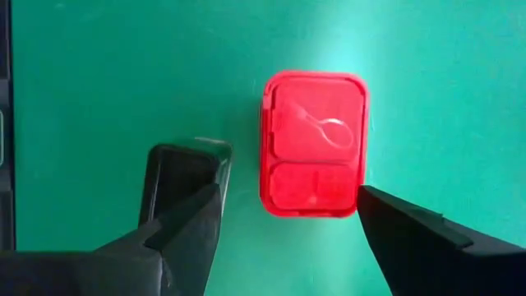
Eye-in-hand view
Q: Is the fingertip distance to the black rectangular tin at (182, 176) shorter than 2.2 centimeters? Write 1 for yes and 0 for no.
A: 0
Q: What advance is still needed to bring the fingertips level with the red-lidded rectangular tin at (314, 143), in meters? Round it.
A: Approximately 0.01 meters.
